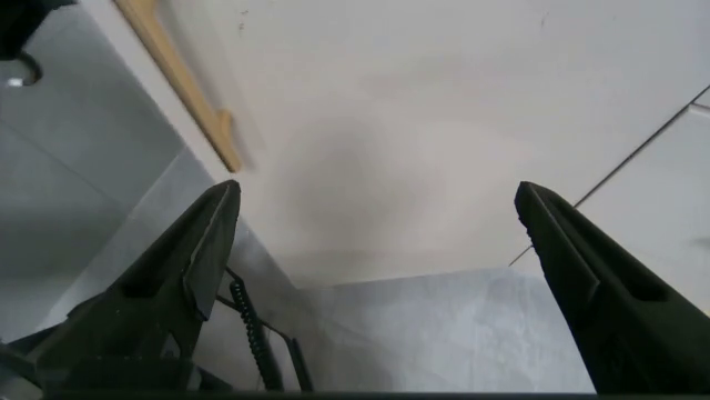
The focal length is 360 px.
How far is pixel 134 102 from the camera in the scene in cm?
79.5

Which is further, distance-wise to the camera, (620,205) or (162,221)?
(162,221)

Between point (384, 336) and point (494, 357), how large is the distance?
21.4 cm

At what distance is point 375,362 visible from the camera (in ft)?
2.337

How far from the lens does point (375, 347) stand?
0.725 m

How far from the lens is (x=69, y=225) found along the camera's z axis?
2.521 ft

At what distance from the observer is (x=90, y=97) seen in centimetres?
70.5

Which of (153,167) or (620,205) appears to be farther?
(153,167)

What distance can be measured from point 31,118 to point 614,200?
912mm

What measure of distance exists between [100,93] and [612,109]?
2.786 feet

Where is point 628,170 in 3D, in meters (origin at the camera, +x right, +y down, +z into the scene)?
(0.295, -0.031, 0.387)

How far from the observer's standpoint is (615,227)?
469mm

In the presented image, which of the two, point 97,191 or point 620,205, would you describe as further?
point 97,191

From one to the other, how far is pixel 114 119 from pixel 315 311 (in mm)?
591

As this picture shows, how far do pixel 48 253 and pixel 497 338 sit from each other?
3.067 ft

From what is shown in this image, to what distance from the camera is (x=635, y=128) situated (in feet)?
1.121

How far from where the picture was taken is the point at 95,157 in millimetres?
764

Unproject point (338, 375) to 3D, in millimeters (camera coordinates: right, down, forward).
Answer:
(-29, 346, 711)

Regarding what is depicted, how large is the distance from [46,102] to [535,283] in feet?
3.263

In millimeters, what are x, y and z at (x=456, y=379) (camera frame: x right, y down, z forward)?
(196, 344, 690)

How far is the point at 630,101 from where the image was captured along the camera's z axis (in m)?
0.319
